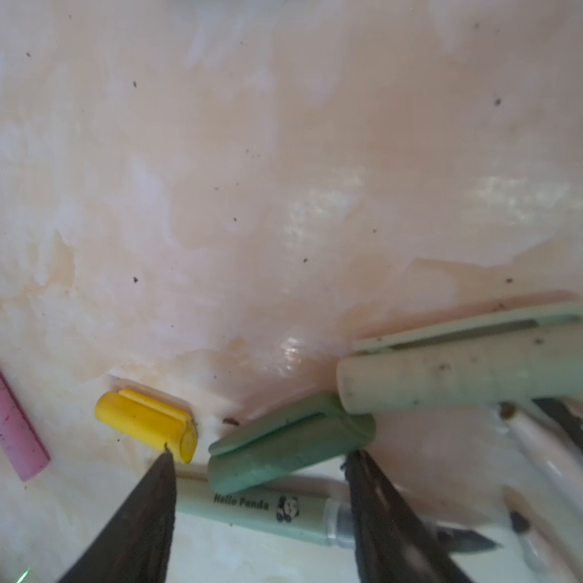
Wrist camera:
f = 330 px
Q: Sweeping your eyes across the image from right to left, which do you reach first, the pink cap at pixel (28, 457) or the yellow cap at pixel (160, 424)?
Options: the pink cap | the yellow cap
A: the yellow cap
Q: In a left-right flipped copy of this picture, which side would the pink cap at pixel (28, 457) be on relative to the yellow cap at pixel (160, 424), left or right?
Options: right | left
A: right
